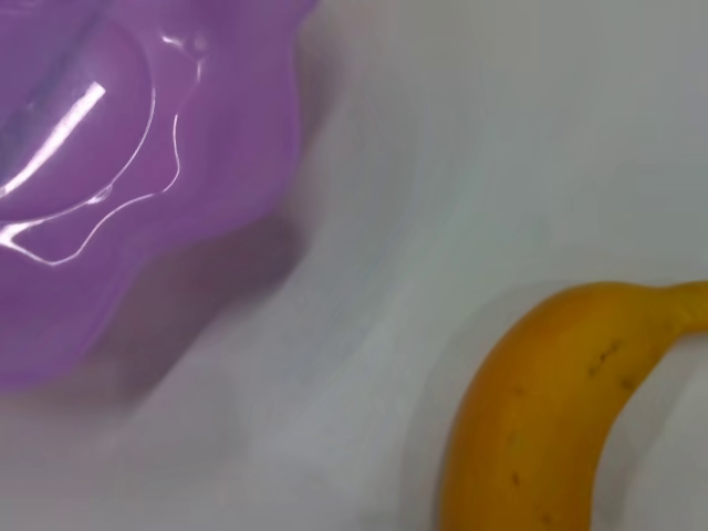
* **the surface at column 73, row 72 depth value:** 25.6 centimetres
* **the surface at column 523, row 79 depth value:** 25.5 centimetres
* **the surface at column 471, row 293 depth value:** 22.9 centimetres
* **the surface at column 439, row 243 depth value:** 23.6 centimetres
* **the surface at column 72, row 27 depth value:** 26.0 centimetres
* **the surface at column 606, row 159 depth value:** 24.5 centimetres
